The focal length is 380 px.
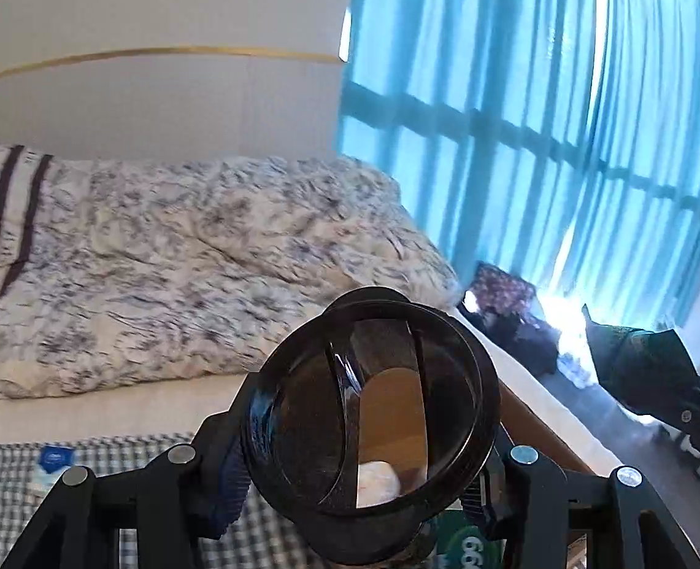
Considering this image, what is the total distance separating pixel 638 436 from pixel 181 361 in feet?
5.981

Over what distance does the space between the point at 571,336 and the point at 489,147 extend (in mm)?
1004

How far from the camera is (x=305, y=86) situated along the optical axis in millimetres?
1169

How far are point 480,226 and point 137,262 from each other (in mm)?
1631

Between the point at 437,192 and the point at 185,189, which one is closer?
the point at 185,189

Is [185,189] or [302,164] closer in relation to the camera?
[185,189]

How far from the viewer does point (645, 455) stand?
45.05 inches

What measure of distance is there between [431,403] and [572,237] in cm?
244.8

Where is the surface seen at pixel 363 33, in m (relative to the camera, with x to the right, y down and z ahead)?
(0.050, -0.946, 1.201)

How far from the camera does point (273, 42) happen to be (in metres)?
1.057

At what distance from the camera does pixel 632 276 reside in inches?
68.13

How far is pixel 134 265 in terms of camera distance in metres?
0.681

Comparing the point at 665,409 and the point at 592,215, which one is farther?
the point at 592,215

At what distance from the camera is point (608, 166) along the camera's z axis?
1.794 m

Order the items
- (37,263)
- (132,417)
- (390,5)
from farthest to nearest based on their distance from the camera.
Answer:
1. (390,5)
2. (37,263)
3. (132,417)

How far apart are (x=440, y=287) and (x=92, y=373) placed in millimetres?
638

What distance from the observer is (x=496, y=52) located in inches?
56.08

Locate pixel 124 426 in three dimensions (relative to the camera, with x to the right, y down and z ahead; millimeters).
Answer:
(-320, 201, 442)

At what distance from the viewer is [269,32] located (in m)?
1.035

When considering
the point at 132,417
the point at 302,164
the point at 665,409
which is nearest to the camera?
the point at 665,409

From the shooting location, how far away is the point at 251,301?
2.047 feet

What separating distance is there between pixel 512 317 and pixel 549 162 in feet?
2.888

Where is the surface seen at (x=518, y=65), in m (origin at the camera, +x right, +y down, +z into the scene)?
(0.818, -1.063, 1.484)
